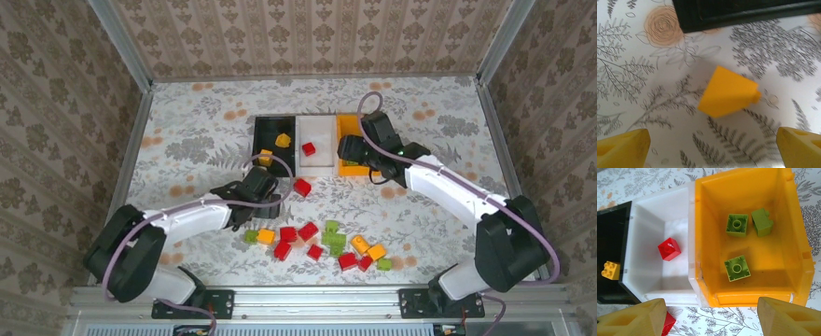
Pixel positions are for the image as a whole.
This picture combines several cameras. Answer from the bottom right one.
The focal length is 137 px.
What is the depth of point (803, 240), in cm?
13.4
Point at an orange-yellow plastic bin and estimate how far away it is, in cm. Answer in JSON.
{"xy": [793, 238], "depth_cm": 14.6}
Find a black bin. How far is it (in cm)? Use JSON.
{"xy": [611, 231], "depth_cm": 30.4}
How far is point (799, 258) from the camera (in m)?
0.135
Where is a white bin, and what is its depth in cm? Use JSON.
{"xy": [649, 206], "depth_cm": 23.6}
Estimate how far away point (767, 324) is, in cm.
8.0
